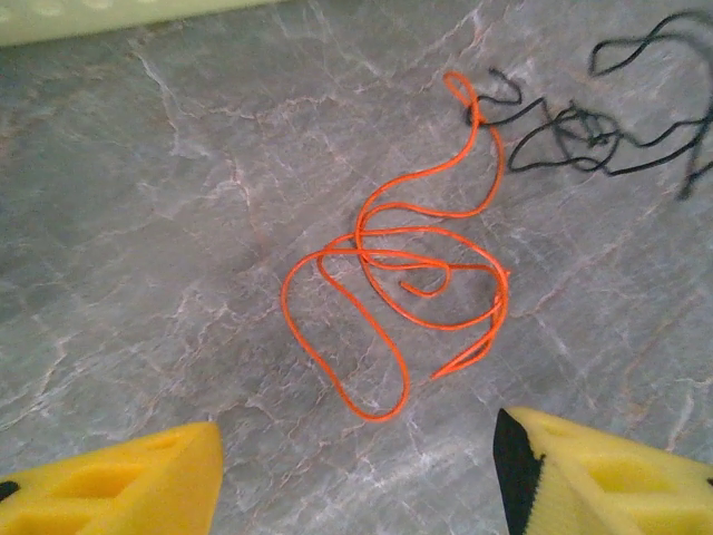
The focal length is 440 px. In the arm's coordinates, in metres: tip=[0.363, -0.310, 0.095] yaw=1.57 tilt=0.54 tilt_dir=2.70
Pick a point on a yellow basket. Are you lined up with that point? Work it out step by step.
Yellow basket: at (28, 21)
Where the gripper would land: (307, 365)
Error right in the image ≈ -0.091 m
Error up in the image ≈ 0.117 m
Image right, in the arm's axes = (cos(yaw), sin(yaw)) = (cos(1.57), sin(1.57)) = (0.001, 1.000)
Image up, in the arm's axes = (-sin(yaw), cos(yaw)) = (-1.000, 0.001)
Move = error right × image right + error up × image up = -0.091 × (0.001, 1.000) + 0.117 × (-1.000, 0.001) = (-0.117, -0.091) m
New position = tip + move = (0.363, -0.310) + (-0.117, -0.091) = (0.246, -0.401) m
Length of the move = √((-0.117)² + (-0.091)²) = 0.148 m
Lined up (within 0.02 m)? 0.148 ≥ 0.02, so no
